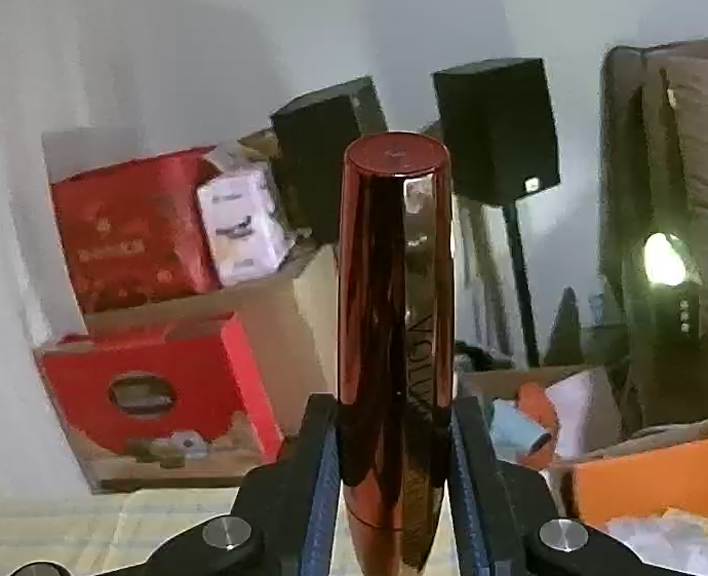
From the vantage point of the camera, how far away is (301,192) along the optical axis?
95.6 centimetres

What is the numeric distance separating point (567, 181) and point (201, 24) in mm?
798

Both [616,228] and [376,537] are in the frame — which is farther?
[616,228]

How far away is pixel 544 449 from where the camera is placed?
2.584 ft

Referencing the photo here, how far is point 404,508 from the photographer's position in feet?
0.381

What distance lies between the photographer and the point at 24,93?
0.867m

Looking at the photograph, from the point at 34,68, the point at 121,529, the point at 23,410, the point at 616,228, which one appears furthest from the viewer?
the point at 616,228

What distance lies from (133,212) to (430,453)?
85.6 cm

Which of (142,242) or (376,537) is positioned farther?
(142,242)

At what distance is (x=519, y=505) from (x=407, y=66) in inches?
45.10

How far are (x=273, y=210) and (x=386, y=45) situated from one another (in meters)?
0.415

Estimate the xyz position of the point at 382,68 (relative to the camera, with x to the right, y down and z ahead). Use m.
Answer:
(0.051, -0.417, 1.152)

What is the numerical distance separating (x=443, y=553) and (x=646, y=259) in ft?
1.479

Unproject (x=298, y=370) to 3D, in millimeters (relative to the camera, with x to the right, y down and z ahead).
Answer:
(-84, 123, 945)

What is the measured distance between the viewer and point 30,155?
2.854 ft

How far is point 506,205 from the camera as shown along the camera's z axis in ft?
3.409

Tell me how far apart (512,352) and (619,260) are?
30.1 cm

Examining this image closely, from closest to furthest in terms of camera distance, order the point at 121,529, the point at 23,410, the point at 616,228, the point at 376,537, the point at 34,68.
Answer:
the point at 376,537 < the point at 121,529 < the point at 23,410 < the point at 34,68 < the point at 616,228

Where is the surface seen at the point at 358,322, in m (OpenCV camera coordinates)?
(0.001, 0.006, 0.105)

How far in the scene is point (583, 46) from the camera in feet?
3.437

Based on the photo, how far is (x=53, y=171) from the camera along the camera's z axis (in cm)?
96.9

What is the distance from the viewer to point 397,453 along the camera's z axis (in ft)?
0.364

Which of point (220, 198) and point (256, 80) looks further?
point (256, 80)
